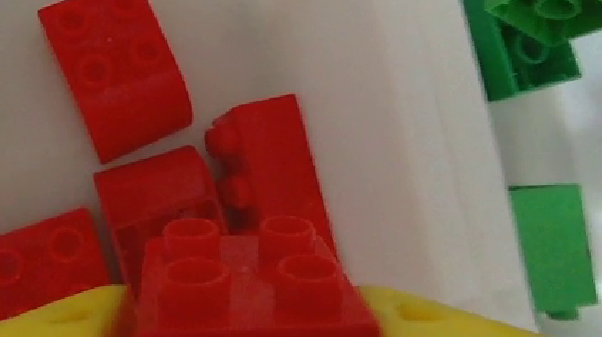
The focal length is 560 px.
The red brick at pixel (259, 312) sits 22 millimeters from the gripper's fingertips.
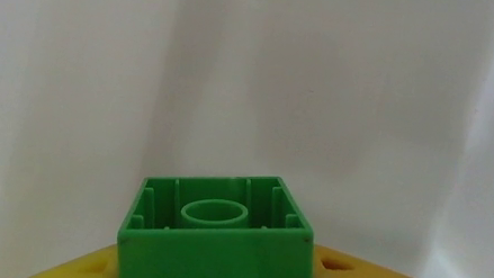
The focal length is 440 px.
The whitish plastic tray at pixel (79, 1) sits 106 millimeters from the gripper's fingertips.
